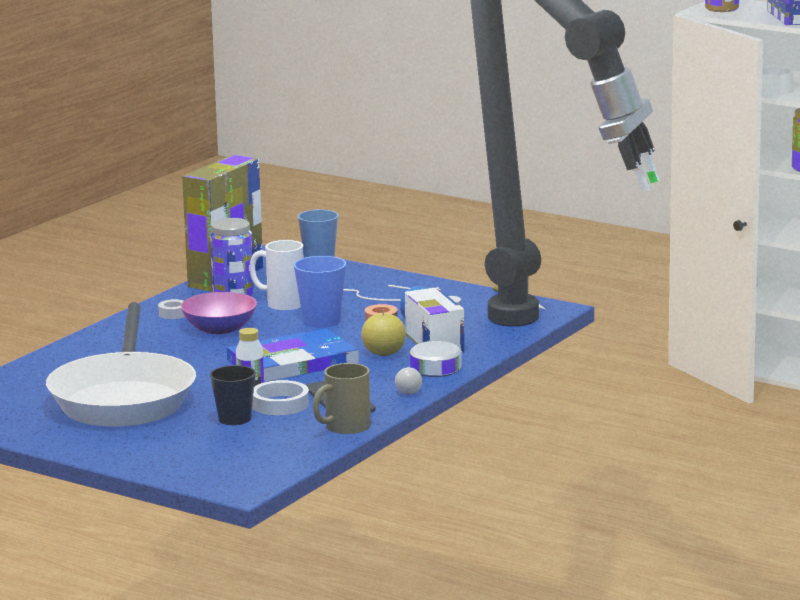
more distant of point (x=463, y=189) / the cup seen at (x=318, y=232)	point (x=463, y=189)
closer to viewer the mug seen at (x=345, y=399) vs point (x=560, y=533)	the mug seen at (x=345, y=399)
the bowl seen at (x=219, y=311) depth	4.5 m
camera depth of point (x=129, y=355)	4.2 m
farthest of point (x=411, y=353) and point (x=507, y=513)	point (x=507, y=513)
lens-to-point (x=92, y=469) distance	3.9 m
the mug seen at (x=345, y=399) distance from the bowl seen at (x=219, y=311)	0.6 m
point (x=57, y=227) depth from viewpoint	7.6 m
